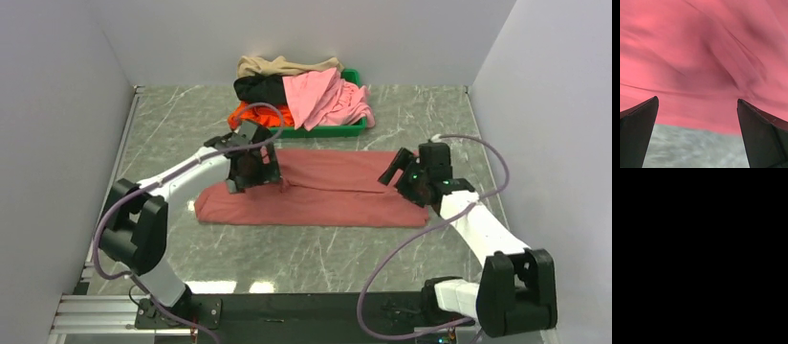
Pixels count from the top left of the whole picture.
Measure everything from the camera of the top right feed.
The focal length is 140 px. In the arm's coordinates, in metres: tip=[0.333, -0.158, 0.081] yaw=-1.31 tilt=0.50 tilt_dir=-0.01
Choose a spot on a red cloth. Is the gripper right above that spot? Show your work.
Red cloth: pixel (703, 59)
Where the gripper would land: (693, 78)
Gap right in the picture ≈ 0.016 m
Gap up in the picture ≈ 0.031 m
Picture right, in the arm's axes = (cos(yaw), sin(yaw)) = (cos(-1.31), sin(-1.31)) = (0.258, -0.966)
Picture up, in the arm's axes = (-sin(yaw), cos(yaw)) = (0.966, 0.258)
Move = gap right * picture right + gap up * picture up = 0.016 * (0.258, -0.966) + 0.031 * (0.966, 0.258) = (0.034, -0.007) m
New position = tip + move = (0.333, -0.158) + (0.034, -0.007) = (0.367, -0.165) m
Distance to move = sqrt(0.034^2 + (-0.007)^2) = 0.035 m
Lined up (within 0.02 m)? 0.035 >= 0.02, so no
